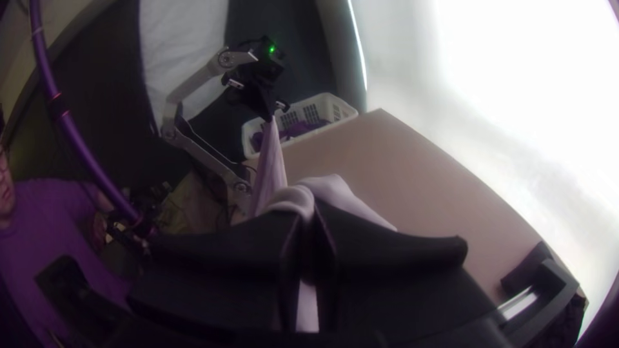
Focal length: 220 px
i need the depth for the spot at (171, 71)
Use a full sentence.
The distance from the camera to the spot at (171, 71) is 74.1 cm.

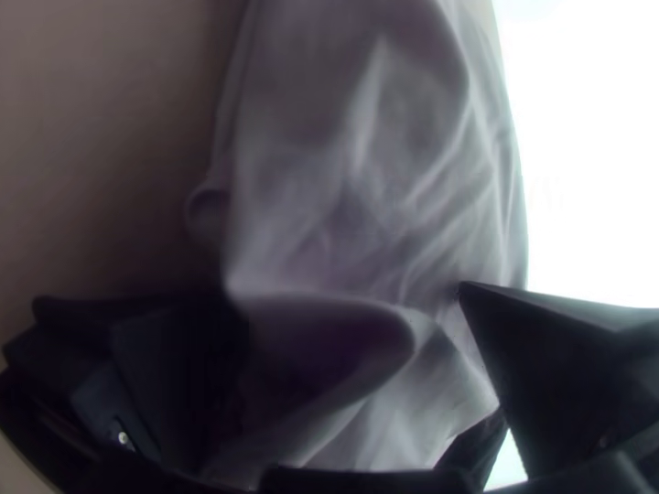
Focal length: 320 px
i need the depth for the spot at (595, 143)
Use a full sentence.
The distance from the camera to the spot at (595, 143) is 37.9 cm.

